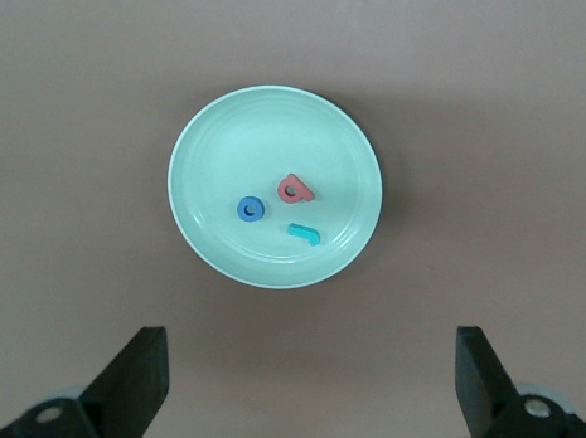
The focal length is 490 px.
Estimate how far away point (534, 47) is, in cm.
43.9
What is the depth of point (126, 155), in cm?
47.7
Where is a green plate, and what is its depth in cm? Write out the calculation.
Position in the image: (257, 135)
Edge pixels: (168, 186), (381, 186)
Apparent size = 381 - 168 = 213 px
Real size ~ 19.9 cm
Distance from the camera = focal length * real size / apparent size = 490 * 19.9 / 213 = 45.8 cm
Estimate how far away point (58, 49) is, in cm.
45.3
